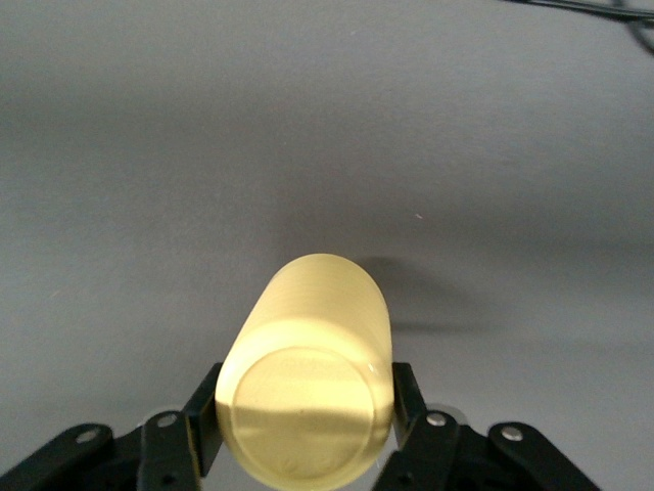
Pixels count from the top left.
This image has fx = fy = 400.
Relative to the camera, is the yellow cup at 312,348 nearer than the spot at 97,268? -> Yes
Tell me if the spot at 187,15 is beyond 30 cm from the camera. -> No
